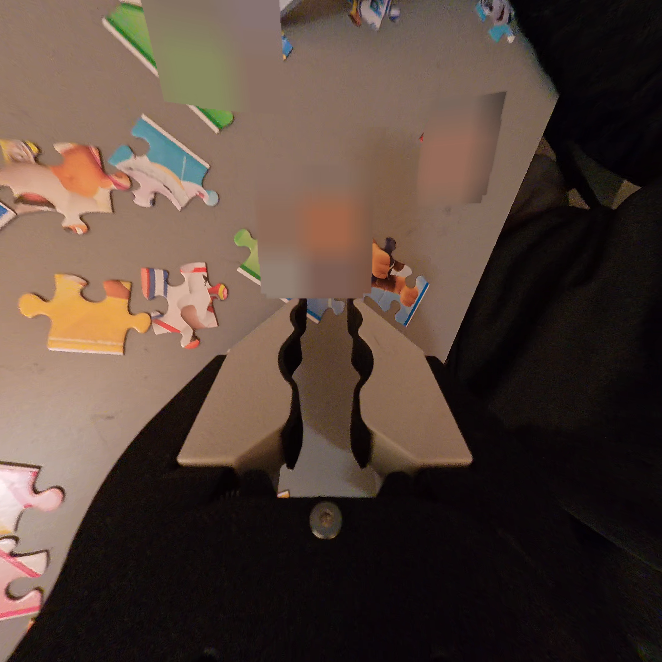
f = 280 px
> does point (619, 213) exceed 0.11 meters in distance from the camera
yep
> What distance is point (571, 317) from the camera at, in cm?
about 21.8 centimeters
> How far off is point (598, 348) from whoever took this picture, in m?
about 0.204 meters
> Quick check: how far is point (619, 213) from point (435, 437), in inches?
about 12.4 inches
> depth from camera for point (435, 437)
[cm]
about 6.9 centimeters
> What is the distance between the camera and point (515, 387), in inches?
about 8.9 inches
